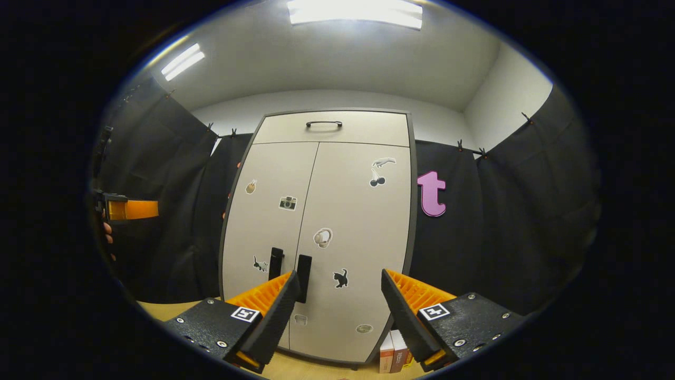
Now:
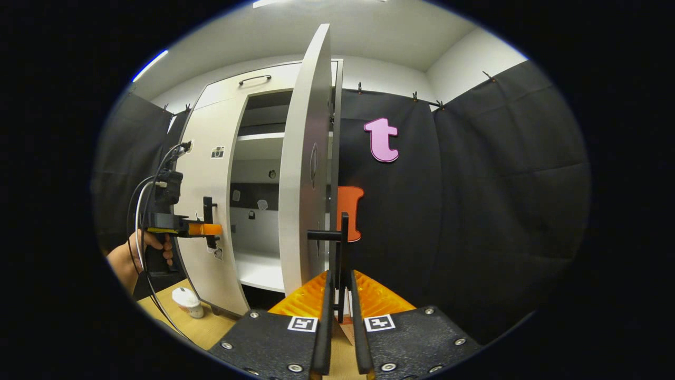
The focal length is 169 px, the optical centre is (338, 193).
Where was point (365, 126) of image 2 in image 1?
[417, 180]
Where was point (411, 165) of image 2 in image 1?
[456, 218]
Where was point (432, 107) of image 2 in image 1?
[475, 156]
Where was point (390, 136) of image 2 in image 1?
[439, 190]
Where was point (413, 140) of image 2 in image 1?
[458, 193]
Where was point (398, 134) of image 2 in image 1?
[446, 187]
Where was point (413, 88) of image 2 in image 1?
[456, 134]
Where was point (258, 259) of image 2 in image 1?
hidden
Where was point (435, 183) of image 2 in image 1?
[476, 235]
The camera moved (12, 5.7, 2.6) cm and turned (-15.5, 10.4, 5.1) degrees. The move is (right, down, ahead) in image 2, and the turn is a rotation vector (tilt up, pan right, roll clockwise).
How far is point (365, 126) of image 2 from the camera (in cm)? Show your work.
Match in image 1: (417, 180)
Lens distortion: too large to triangulate
Estimated depth ≈ 92.1 cm
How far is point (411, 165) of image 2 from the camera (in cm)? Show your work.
Match in image 1: (456, 218)
Lens distortion: too large to triangulate
Estimated depth ≈ 90.8 cm
